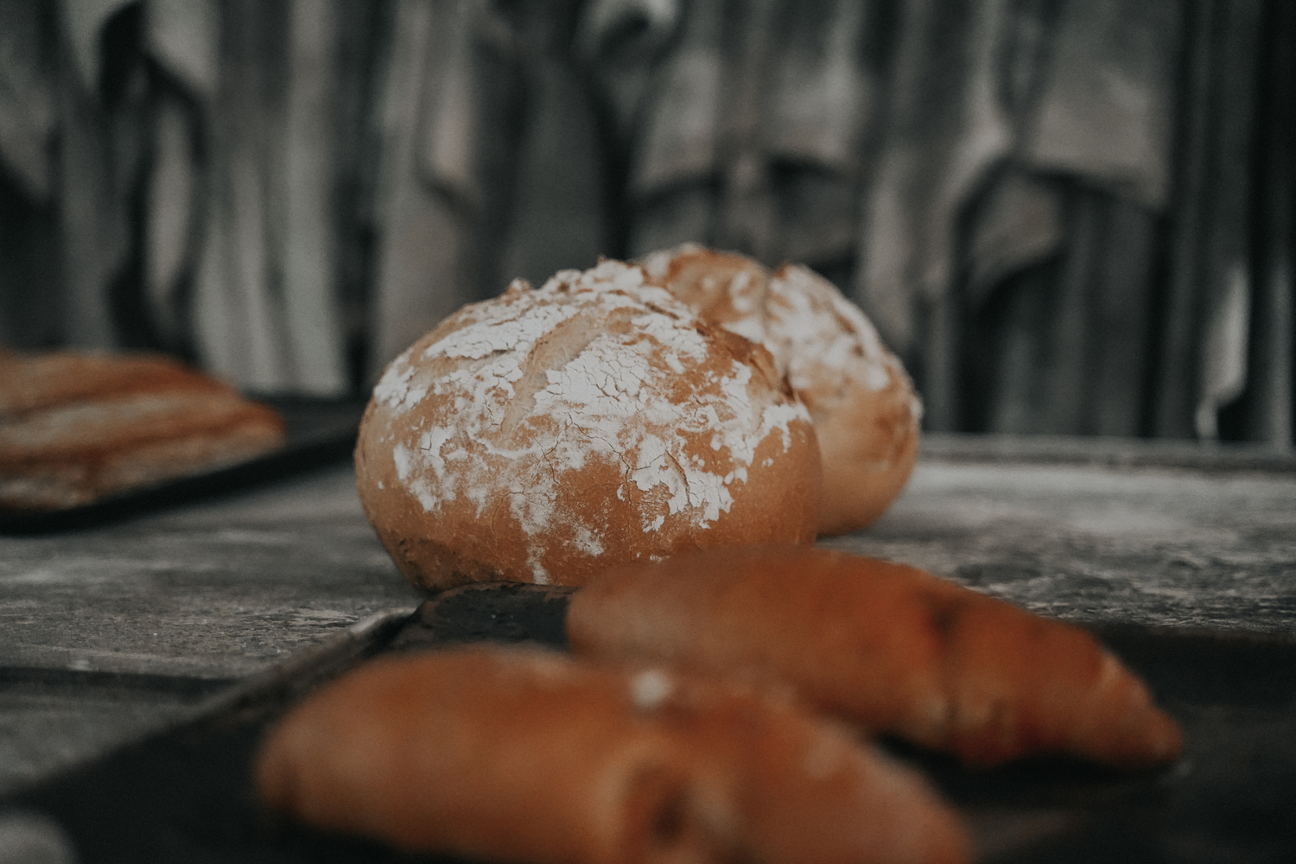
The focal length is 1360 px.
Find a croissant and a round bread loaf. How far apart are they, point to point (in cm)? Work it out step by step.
Croissant: pixel (878, 651), depth ~ 32.4 cm
Round bread loaf: pixel (581, 439), depth ~ 46.4 cm
Difference in the image plane ~ 9.2 cm
Depth difference = 46.4 - 32.4 = 14.0 cm
Straight-line distance = sqrt(difference in the image plane**2 + depth difference**2) = sqrt(9.2**2 + 14.0**2) = 16.8 cm
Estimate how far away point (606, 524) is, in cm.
46.5
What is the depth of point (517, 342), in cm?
49.0
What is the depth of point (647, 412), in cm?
46.8
